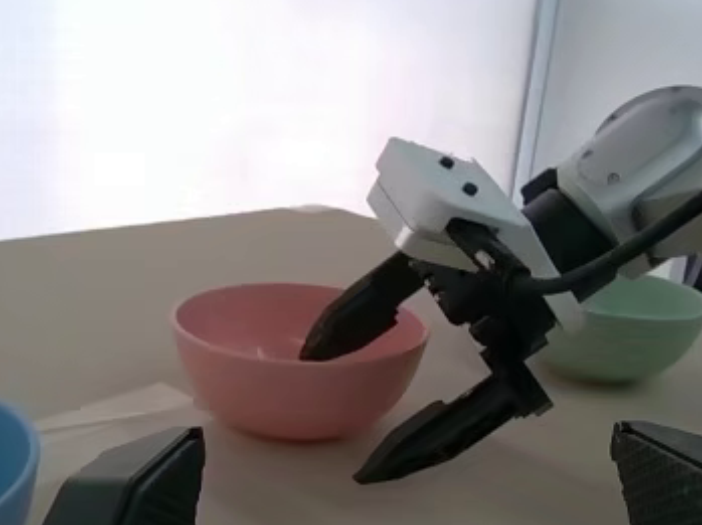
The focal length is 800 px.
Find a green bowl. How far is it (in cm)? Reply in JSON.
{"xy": [644, 322], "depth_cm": 47.2}
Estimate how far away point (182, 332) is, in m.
0.381
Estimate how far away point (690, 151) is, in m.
0.317
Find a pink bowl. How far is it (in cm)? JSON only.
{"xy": [242, 336], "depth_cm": 46.0}
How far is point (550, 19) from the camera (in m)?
1.298
